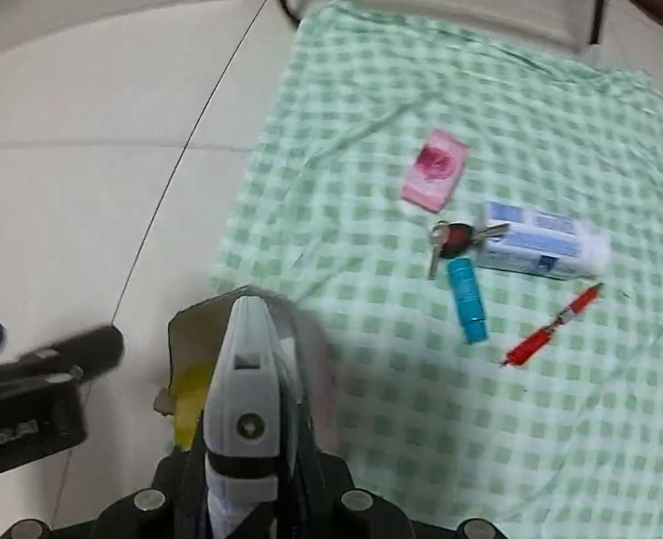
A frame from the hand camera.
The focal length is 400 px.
camera distance the point at (264, 31) minus the point at (143, 478): 19.5 centimeters
the point at (414, 383) to the point at (168, 81) straight line: 48.8 centimeters
the point at (264, 31) to the point at (404, 77) dist: 22.0 centimeters
